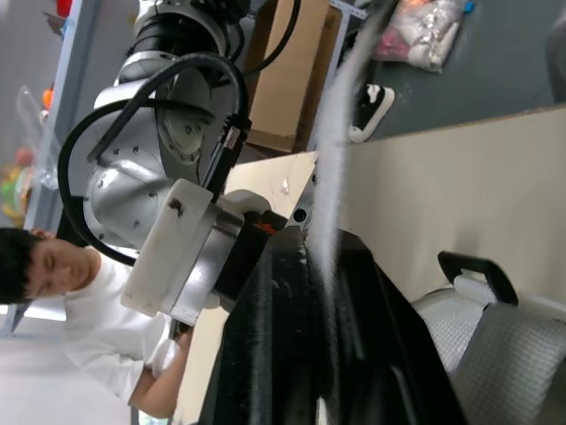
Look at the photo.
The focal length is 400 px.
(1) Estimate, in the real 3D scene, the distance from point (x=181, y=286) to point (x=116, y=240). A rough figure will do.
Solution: Roughly 9 centimetres.
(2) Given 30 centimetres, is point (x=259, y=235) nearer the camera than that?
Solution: Yes.
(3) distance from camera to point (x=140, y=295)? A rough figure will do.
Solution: Roughly 14 centimetres.
